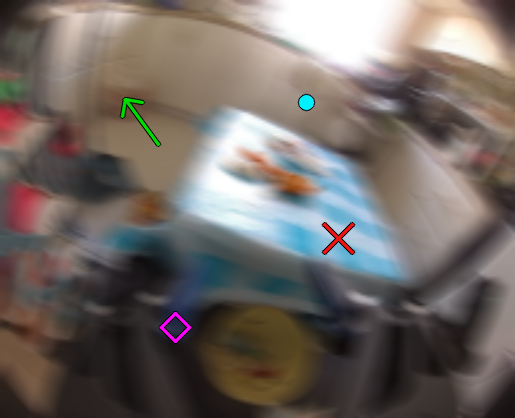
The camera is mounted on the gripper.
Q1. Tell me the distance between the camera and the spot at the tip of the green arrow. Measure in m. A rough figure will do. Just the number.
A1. 0.89

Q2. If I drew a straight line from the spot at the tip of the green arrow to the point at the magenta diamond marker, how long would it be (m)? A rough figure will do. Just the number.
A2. 1.34

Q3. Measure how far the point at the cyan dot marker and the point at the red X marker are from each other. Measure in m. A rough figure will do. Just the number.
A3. 1.08

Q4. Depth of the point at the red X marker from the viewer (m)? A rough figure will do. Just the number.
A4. 0.34

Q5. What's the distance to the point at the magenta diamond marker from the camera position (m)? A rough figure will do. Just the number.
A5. 0.07

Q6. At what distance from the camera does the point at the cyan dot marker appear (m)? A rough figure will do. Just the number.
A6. 1.12

